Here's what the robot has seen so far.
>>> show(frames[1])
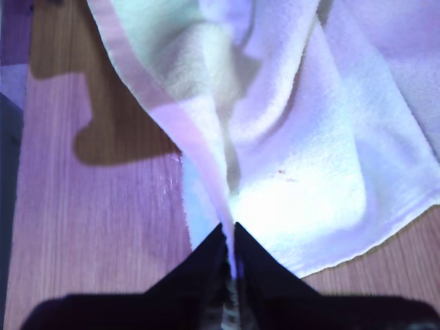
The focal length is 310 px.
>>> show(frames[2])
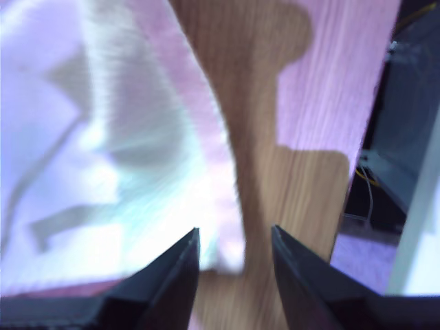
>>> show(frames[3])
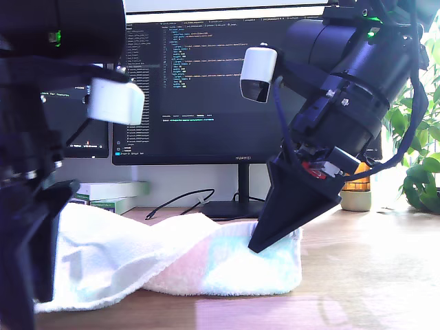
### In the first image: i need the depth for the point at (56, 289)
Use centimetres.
16.0

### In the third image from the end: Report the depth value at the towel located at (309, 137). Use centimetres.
14.8

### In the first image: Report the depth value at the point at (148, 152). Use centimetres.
17.6

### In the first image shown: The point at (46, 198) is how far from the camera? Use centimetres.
17.2

